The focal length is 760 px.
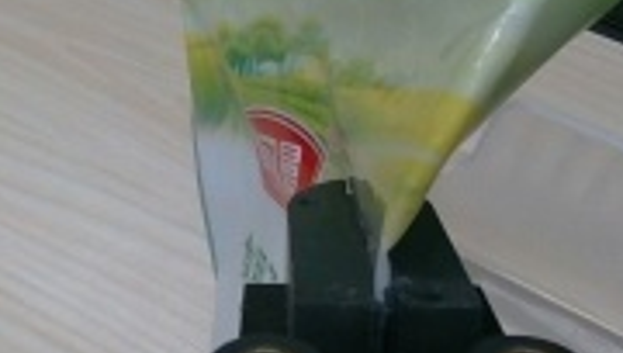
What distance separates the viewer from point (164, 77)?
401 millimetres

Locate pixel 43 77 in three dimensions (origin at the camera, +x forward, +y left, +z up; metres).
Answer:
(0.396, 0.143, 0.052)

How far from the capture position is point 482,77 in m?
0.088

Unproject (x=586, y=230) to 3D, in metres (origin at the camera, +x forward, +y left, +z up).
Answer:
(0.301, -0.108, -0.021)

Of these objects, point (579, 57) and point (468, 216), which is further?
point (579, 57)

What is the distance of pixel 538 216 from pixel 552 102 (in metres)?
0.117

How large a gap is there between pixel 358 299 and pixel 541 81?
1.182ft

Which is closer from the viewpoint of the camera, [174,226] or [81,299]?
[81,299]

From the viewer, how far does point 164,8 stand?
1.424ft

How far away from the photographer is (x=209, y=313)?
1.045 feet

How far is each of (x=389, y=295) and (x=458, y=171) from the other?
23.3cm

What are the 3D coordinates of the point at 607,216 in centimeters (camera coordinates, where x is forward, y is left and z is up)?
(29.1, -11.3, -1.5)

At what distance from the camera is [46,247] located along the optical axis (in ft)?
1.095

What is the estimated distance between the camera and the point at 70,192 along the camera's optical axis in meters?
0.353

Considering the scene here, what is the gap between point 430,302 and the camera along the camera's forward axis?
0.079 metres

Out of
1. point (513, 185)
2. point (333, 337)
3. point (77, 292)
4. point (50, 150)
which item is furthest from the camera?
point (50, 150)

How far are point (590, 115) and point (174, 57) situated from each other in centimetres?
22.3

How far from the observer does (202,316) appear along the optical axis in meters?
0.318

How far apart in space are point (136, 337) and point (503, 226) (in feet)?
0.530

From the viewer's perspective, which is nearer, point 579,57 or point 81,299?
point 81,299

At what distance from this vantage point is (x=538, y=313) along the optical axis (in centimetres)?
32.7

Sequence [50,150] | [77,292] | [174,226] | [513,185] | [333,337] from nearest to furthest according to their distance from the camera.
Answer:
1. [333,337]
2. [513,185]
3. [77,292]
4. [174,226]
5. [50,150]

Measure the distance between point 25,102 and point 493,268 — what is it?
0.246 metres
